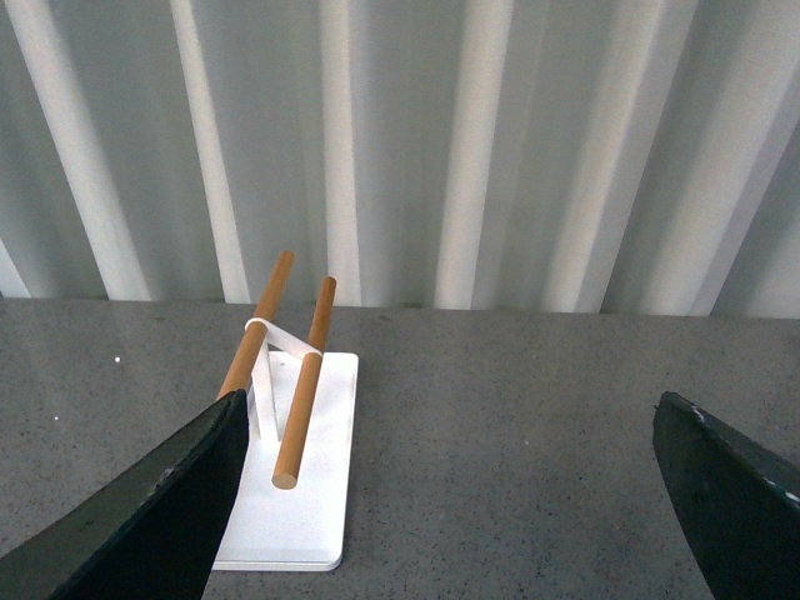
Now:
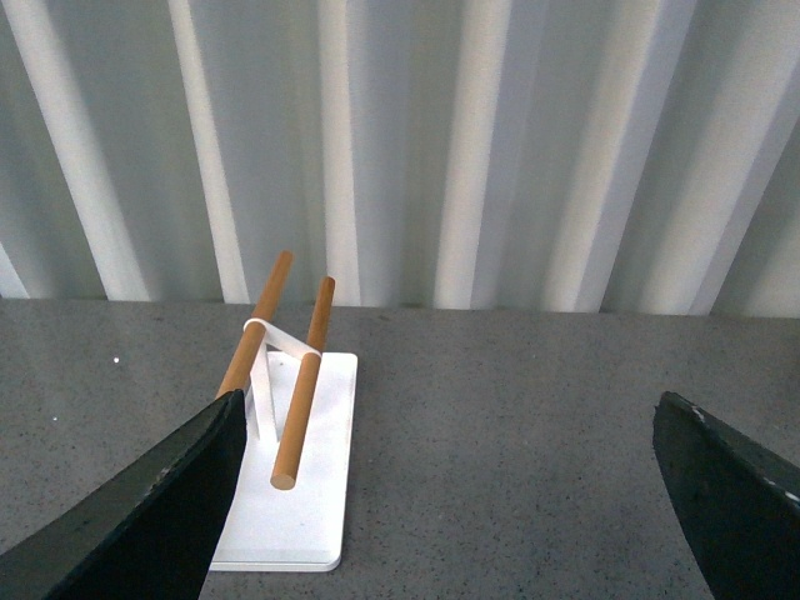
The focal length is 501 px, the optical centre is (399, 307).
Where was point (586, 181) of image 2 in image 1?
[587, 182]
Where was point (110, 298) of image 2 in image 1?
[111, 297]
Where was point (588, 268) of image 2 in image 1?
[588, 268]
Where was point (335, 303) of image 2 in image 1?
[336, 303]
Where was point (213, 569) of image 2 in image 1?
[215, 568]
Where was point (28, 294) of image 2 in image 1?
[29, 293]
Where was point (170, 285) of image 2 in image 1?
[171, 285]
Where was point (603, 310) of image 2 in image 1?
[603, 311]
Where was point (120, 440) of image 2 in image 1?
[121, 439]
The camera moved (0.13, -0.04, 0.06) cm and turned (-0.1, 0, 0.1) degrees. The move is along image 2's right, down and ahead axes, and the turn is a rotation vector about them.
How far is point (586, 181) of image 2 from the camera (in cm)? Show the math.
In image 1: (587, 182)
Lens distortion: small
Corrected for the turn = (587, 182) rotated by (0.1, 0, -0.1) degrees = (587, 181)
Parallax in x = 587 - 586 = 1 px, too small to triangulate
Depth by eye ≈ 59.7 cm
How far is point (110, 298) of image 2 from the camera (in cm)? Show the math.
In image 1: (111, 297)
Lens distortion: small
Corrected for the turn = (111, 297) rotated by (0.1, 0, -0.1) degrees = (111, 297)
Parallax in x = 111 - 110 = 1 px, too small to triangulate
Depth by eye ≈ 68.8 cm
